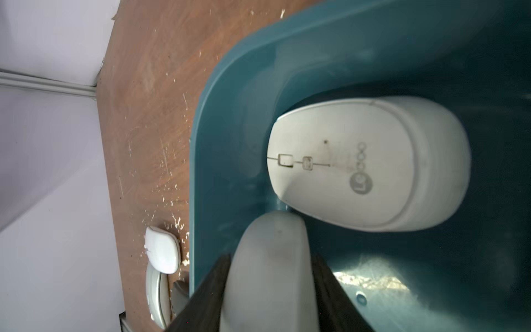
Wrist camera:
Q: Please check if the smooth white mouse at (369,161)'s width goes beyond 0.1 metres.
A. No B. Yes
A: A. No
